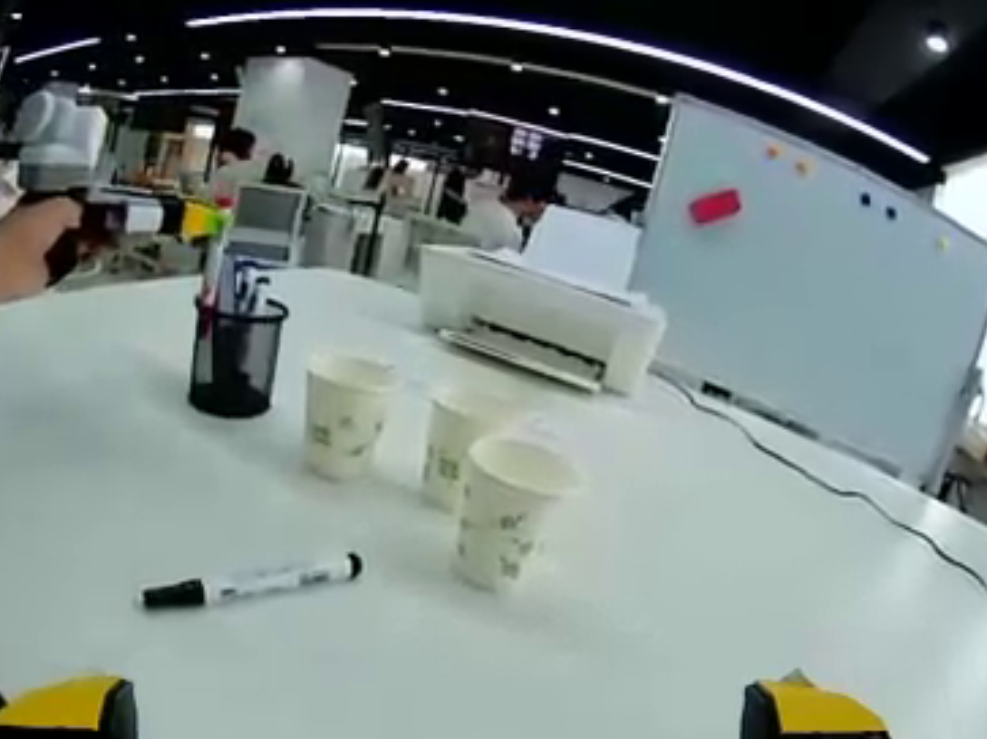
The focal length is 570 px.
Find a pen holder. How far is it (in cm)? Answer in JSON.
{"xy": [232, 379], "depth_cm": 48.6}
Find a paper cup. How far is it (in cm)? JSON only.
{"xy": [498, 506], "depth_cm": 33.7}
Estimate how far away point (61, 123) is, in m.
0.294
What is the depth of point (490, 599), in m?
0.355
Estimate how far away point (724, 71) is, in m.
3.169
